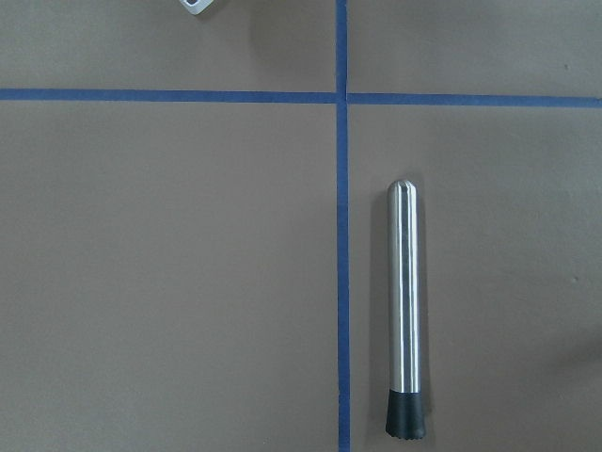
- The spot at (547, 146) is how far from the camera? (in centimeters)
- 39.0 centimeters.
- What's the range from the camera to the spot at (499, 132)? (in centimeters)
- 38.9 centimeters.
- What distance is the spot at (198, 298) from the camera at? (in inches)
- 14.5 inches.
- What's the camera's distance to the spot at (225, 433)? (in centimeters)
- 36.5 centimeters.
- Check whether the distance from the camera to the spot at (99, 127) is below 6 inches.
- No.
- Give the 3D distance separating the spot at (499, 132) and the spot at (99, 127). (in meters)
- 0.349 meters.
